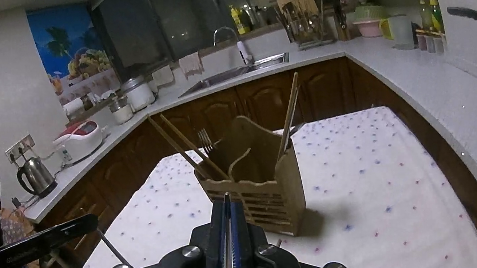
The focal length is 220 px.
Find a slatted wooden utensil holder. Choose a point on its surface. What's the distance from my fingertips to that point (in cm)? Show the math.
Where the fingertips would meet: pixel (226, 210), depth ≈ 12.9 cm
Slatted wooden utensil holder: pixel (267, 184), depth ≈ 28.6 cm
Forward = object depth − fingertip depth = 28.6 − 12.9 = 15.7 cm
Right of the fingertips ≈ 5.4 cm
Down from the fingertips ≈ 1.0 cm
Total distance = √(forward² + right² + down²) = √(15.7² + 5.4² + 1.0²) = 16.6 cm
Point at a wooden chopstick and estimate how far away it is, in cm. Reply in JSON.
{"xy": [198, 169], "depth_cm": 35.0}
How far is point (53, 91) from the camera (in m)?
1.372
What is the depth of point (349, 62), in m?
1.040
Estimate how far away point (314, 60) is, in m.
1.132
